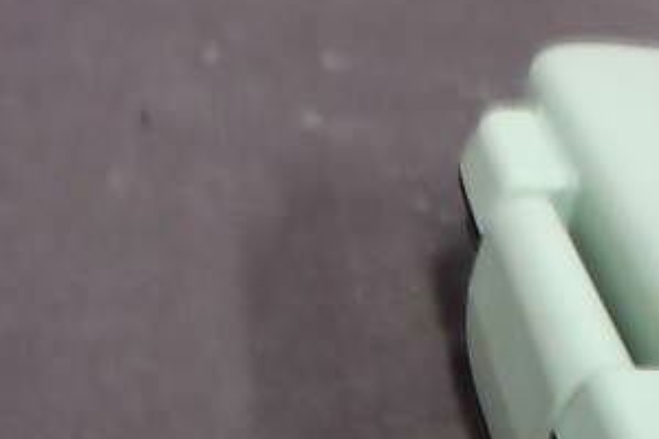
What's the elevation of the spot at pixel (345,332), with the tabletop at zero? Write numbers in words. zero inches
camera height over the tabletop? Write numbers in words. eight inches
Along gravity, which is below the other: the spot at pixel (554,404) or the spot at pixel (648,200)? the spot at pixel (554,404)
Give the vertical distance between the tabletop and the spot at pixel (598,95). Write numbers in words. three inches
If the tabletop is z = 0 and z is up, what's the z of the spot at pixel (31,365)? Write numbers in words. zero inches
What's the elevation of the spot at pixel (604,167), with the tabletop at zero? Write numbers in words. three inches
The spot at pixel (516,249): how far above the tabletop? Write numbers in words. three inches
